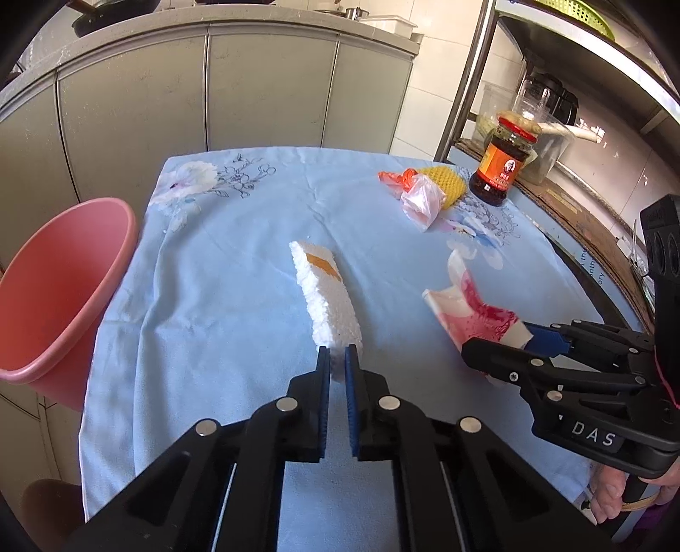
true distance the spot at 173,413 to the spot at 238,110 (centimetres): 73.7
camera distance the spot at 238,110 minus the spot at 173,413 (centimetres): 45.4
farther item, the spot at 537,235 vs the spot at 219,314: spot at 537,235
farther from camera (the spot at 358,440 vs the spot at 409,350): spot at 409,350
direct distance the spot at 422,212–the spot at 537,235 (centimetres): 22.7
distance the spot at 219,314 to the spot at 358,440 (centimetres): 11.8
